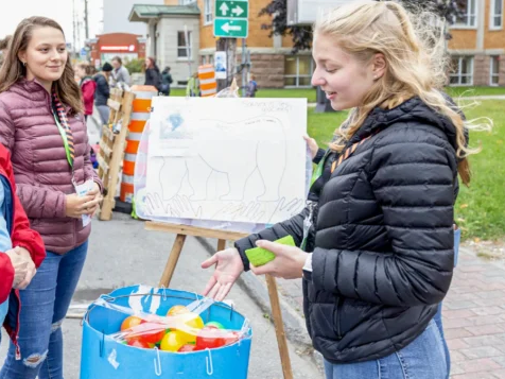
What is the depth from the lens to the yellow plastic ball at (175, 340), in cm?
235.9
